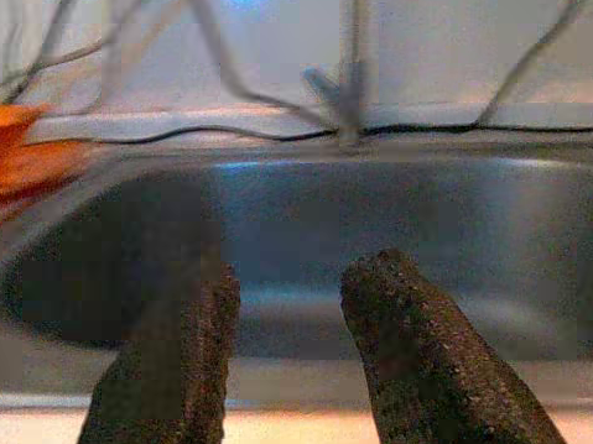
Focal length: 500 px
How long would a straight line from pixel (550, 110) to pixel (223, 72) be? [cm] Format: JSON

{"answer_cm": 36.5}

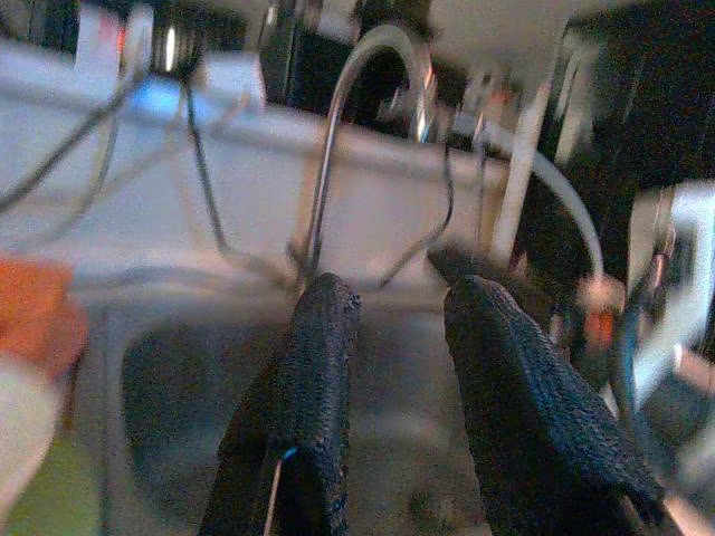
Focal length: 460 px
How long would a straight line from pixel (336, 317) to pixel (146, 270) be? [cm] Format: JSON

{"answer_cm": 50.9}

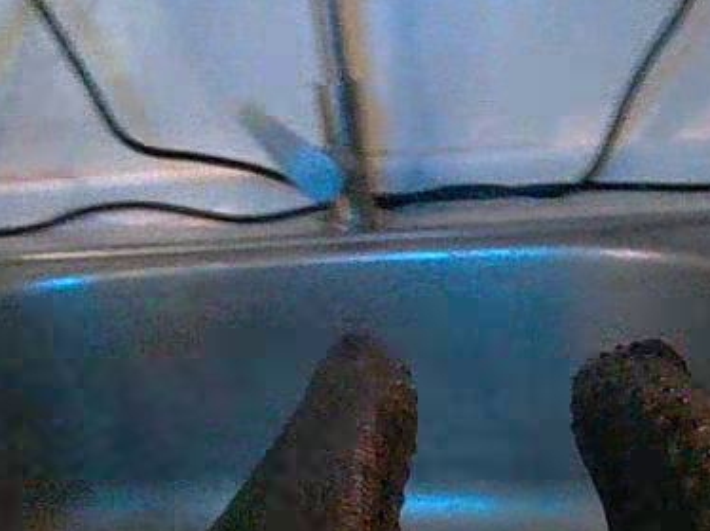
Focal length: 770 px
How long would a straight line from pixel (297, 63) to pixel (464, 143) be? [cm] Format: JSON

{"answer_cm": 11.5}

